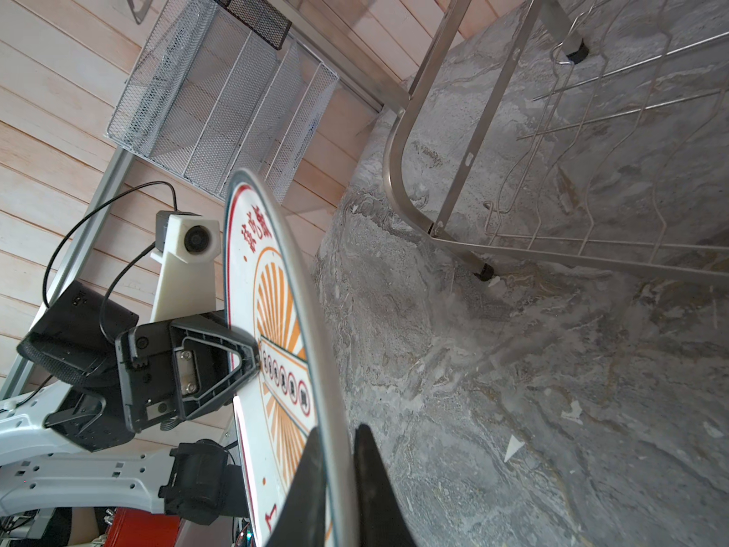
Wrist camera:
measured depth of the surface at (644, 271) ... 22 cm
range to the plate located at (271, 292) ... 16 cm
distance from camera to the surface at (47, 221) ... 55 cm
the plate located at (271, 292)–the surface at (220, 338) distance ... 7 cm
